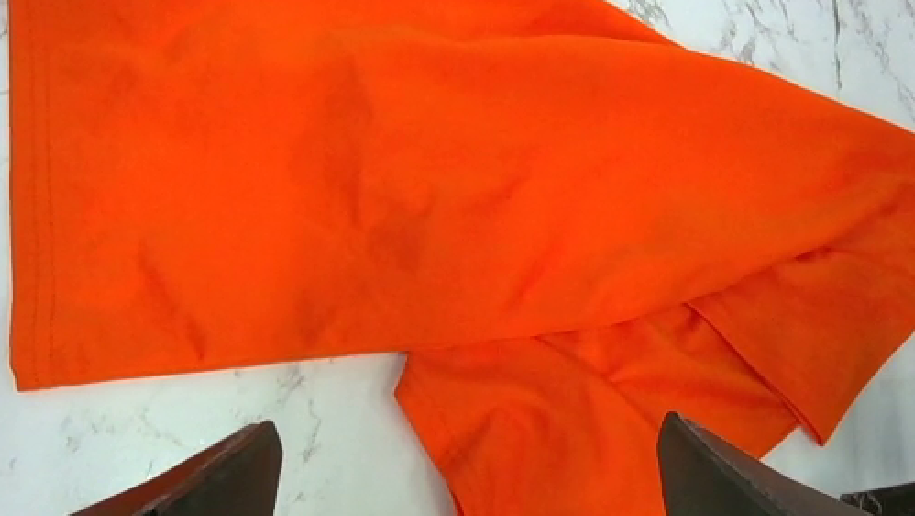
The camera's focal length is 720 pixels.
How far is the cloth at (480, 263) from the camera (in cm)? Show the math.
True size: about 47.2 cm
Opposite edges: (9, 56), (837, 421)
Size in the image = sqrt((837 - 9)^2 + (421 - 56)^2) = 905 px
Distance = focal length * true size / size in the image = 720 * 47.2 / 905 = 37.6 cm
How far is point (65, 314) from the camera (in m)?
0.318
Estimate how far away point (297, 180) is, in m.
0.361
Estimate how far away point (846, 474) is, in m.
0.415
